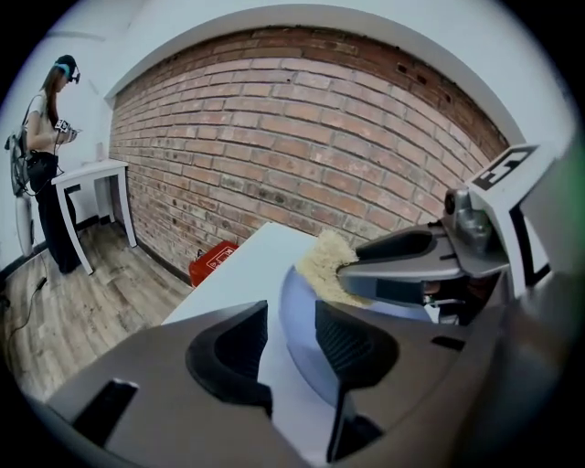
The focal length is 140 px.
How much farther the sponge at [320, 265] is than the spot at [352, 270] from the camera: 0.020 m.
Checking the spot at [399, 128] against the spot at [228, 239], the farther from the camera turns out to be the spot at [228, 239].
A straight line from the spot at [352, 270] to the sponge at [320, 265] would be 0.032 m long.
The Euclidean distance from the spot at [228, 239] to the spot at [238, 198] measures 0.199 m.
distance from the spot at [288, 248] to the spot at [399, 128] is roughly 0.486 m
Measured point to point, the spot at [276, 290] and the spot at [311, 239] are 0.194 m apart.
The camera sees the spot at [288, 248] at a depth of 0.286 m.
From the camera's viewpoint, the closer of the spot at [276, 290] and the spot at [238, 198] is the spot at [276, 290].
